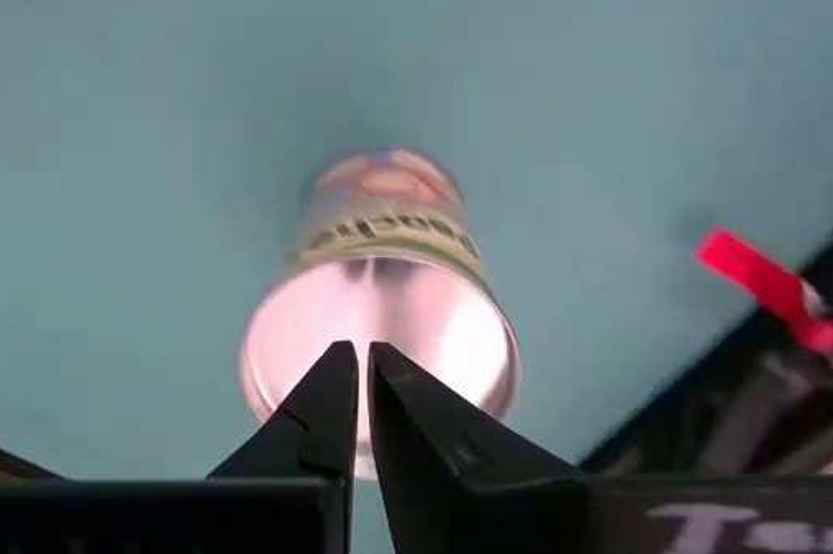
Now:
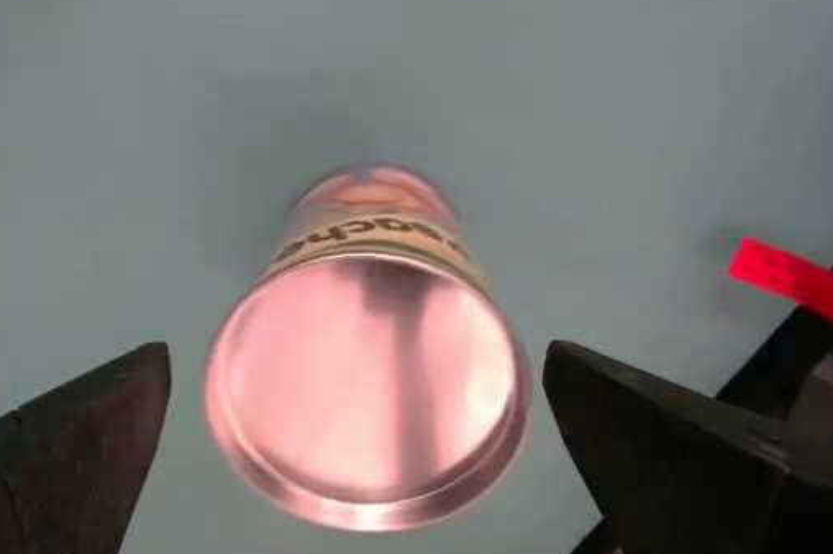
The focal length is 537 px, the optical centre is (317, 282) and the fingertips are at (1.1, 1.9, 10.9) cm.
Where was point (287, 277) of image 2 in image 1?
[321, 271]
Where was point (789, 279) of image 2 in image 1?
[747, 272]
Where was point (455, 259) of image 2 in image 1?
[466, 259]
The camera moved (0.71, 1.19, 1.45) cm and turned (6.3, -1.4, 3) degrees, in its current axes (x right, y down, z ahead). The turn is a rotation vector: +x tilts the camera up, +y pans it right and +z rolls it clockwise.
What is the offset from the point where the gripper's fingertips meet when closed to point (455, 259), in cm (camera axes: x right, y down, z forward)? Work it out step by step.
Match in image 1: (466, 259)
Lens distortion: small
With the camera's turn undone = (466, 259) rotated by (-6.3, 1.4, -3) degrees = (480, 310)
Disparity in y = 310 - 259 = 51 px
Pixels from centre = 310 - 282 = 28 px
Depth = (focal length × move down - pixels from centre × move ahead) / disparity = (537 × 1.19 - 28 × 1.45) / 51 = (639.03 - 40.6) / 51 = 598.43 / 51 = 11.7 cm
Right of the camera = (x - centre x) × depth / focal length = (455 - 317) × 11.7 / 537 = 3.0 cm
Down from the camera = (y - centre y) × depth / focal length = (259 - 282) × 11.7 / 537 = -0.5 cm
Offset = (right, down, depth) - fingertips = (3.0, -0.5, 11.7) - (1.1, 1.9, 10.9) = (1.9, -2.4, 0.8) cm
Would the fingertips close on that exact spot? no
